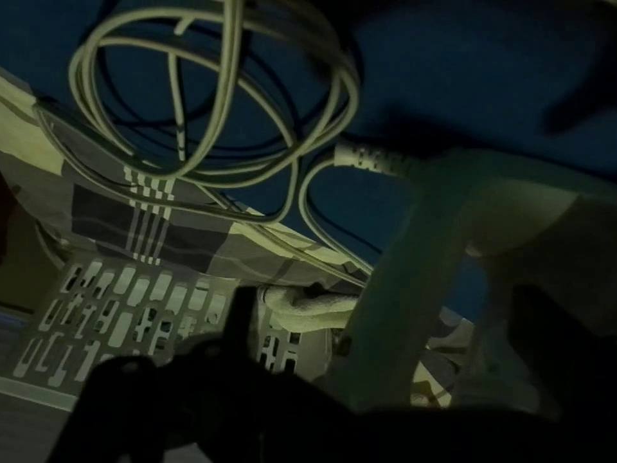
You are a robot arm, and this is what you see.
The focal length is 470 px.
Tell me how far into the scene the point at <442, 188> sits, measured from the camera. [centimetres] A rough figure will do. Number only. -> 21
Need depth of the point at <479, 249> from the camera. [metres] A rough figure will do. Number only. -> 0.24
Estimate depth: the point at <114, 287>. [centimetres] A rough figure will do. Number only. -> 76
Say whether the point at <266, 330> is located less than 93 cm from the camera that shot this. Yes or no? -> Yes.
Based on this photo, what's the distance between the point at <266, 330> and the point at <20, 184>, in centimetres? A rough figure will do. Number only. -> 38
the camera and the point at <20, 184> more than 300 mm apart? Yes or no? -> Yes.
